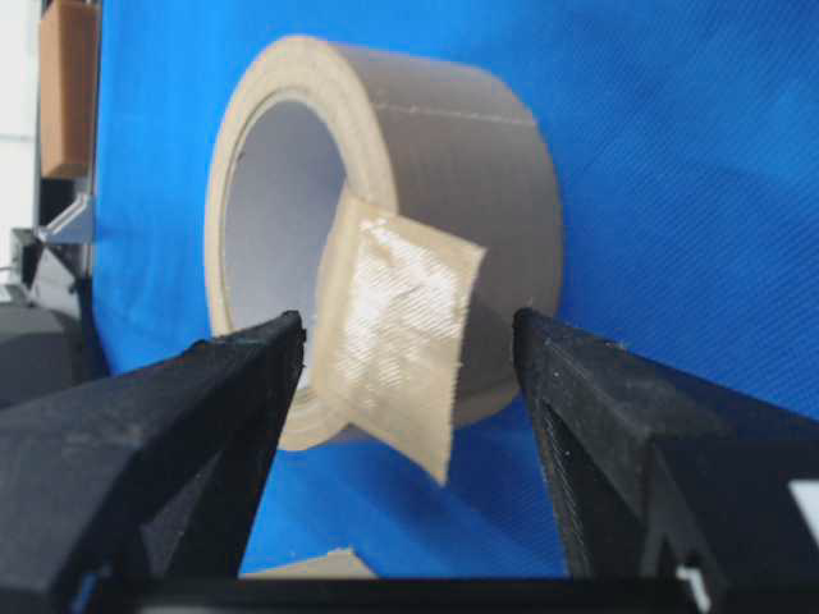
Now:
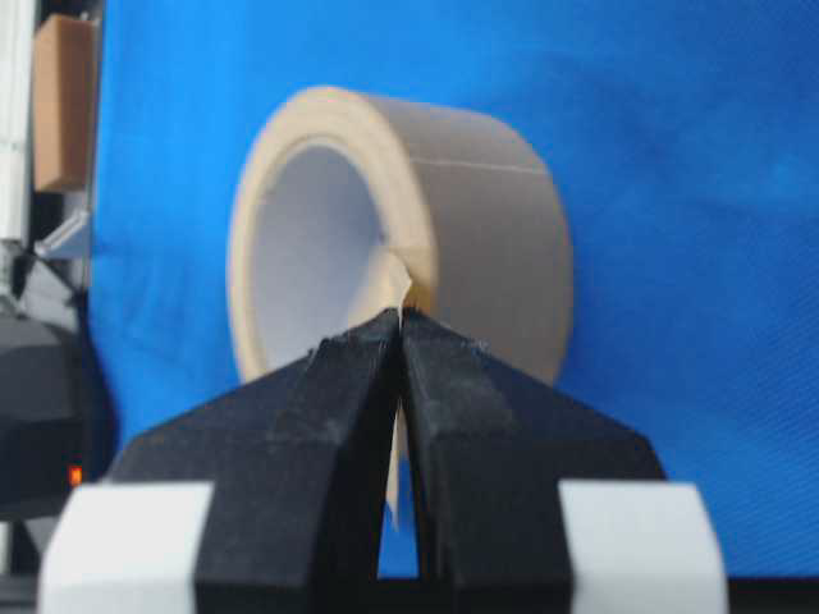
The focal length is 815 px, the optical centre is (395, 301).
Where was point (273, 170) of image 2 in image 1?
[245, 131]
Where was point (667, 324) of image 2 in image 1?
[662, 283]
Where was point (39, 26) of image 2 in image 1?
[45, 10]
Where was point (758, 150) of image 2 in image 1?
[759, 81]
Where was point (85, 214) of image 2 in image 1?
[87, 198]
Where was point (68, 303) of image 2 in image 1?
[72, 289]
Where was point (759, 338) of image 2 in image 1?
[762, 294]
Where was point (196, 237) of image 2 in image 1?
[191, 216]
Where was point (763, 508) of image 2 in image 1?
hidden
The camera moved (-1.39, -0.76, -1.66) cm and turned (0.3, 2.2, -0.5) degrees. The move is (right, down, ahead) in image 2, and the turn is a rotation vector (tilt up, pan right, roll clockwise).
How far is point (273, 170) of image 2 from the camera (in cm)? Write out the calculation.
Same point in image 1: (245, 131)
Lens distortion: small
Corrected for the turn = (245, 131) rotated by (-0.3, -2.2, 0.5) degrees = (214, 133)
Shift in x = 214 - 273 = -59 px
Pixels from centre = 214 - 395 = -181 px
Depth = (focal length * move right - pixels from centre * move ahead) / shift = (815 * (-1.39) - (-181) * (-1.66)) / (-59) = (-1132.85 - 300.46) / (-59) = -1433.31 / (-59) = 24.3 cm
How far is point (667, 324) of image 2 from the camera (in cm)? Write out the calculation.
Same point in image 1: (662, 283)
Lens distortion: small
Corrected for the turn = (662, 283) rotated by (-0.3, -2.2, 0.5) degrees = (628, 290)
Shift in x = 628 - 667 = -39 px
Pixels from centre = 628 - 395 = 233 px
Depth = (focal length * move right - pixels from centre * move ahead) / shift = (815 * (-1.39) - 233 * (-1.66)) / (-39) = (-1132.85 - (-386.78)) / (-39) = -746.07 / (-39) = 19.1 cm
